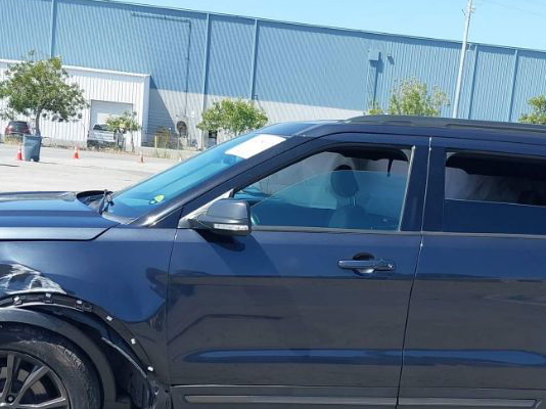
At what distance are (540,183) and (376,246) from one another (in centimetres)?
100

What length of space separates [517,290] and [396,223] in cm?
70

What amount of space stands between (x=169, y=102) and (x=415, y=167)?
6129 cm

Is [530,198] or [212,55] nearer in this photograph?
[530,198]

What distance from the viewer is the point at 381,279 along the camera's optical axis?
13.6 feet

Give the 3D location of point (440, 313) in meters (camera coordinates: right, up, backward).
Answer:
(0.83, -0.54, -4.19)

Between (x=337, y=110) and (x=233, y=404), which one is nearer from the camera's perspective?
(x=233, y=404)

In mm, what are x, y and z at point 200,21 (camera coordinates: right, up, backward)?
(-5290, 13464, -64756)

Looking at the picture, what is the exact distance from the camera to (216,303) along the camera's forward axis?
408 centimetres

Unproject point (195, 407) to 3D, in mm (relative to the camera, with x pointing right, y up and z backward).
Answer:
(-374, -984, -4133)

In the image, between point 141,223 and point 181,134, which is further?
point 181,134

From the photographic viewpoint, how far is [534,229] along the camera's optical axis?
4.39m

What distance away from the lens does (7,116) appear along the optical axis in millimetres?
54271

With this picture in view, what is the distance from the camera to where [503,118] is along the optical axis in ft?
208

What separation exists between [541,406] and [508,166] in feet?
4.15

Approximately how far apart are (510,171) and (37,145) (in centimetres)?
2935

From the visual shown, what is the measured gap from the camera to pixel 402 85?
5883cm

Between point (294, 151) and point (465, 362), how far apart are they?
1.36 m

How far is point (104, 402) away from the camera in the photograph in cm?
411

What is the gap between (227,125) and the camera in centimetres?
5733

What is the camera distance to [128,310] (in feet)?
13.2
